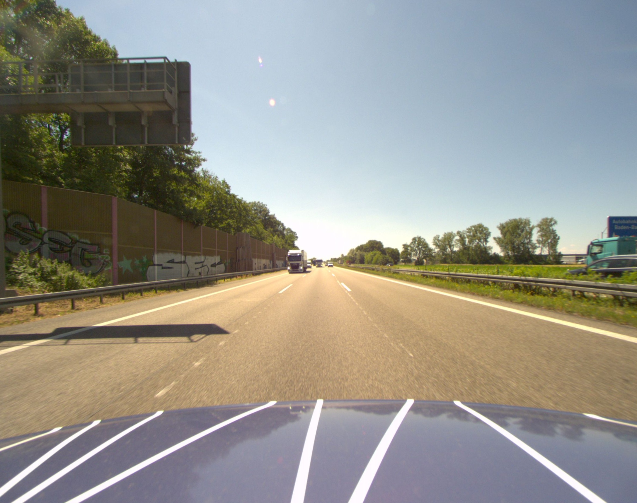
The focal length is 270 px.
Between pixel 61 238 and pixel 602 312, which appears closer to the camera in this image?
pixel 602 312

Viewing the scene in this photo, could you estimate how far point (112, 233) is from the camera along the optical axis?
54.5 ft

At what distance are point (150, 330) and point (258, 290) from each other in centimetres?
981

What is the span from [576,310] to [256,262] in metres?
42.4

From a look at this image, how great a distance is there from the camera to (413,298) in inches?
453

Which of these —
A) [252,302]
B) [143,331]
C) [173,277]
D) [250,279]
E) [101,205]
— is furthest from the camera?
[250,279]

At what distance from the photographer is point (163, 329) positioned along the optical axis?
23.2 ft

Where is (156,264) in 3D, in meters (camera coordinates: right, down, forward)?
(-12.49, 1.04, 20.75)

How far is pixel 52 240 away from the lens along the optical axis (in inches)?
580

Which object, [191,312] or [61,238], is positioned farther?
[61,238]

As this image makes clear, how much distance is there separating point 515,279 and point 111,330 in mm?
14373

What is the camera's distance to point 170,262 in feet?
74.4

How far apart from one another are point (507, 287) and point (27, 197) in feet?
79.7

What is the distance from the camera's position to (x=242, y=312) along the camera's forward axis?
9.20 meters

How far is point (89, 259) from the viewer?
621 inches

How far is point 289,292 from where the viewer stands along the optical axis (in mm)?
15234

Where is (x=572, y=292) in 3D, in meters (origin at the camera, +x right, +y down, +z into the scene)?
(8.06, 1.32, 8.32)

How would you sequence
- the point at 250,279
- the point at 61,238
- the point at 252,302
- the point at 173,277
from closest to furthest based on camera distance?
the point at 252,302, the point at 61,238, the point at 173,277, the point at 250,279

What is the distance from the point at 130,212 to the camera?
18240mm

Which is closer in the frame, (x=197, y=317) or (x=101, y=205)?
(x=197, y=317)

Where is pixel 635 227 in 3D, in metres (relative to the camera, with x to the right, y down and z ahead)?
(30.40, -2.24, 25.47)

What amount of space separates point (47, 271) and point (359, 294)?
48.8 feet

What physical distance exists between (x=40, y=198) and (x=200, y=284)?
11983 millimetres
